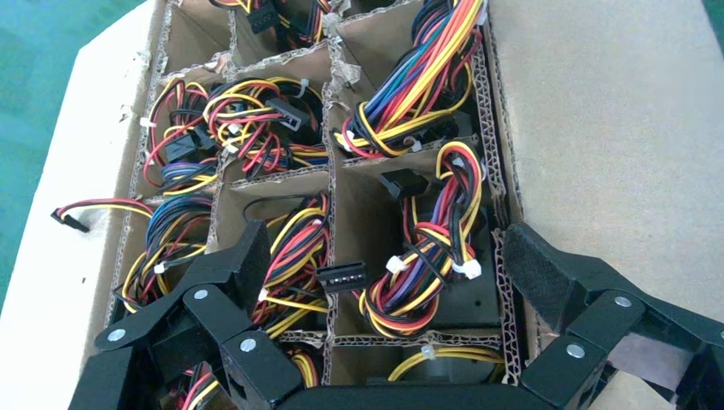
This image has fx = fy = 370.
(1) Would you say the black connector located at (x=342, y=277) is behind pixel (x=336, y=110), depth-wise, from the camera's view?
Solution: No.
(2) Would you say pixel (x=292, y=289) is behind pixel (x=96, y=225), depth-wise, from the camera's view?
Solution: No.
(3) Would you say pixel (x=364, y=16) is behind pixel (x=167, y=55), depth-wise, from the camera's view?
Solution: No.
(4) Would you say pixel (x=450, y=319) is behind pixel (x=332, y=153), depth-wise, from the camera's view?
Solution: Yes.
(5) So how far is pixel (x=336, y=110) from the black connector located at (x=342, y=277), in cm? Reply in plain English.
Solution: The vector from pixel (x=336, y=110) to the black connector located at (x=342, y=277) has a length of 10.1 centimeters.
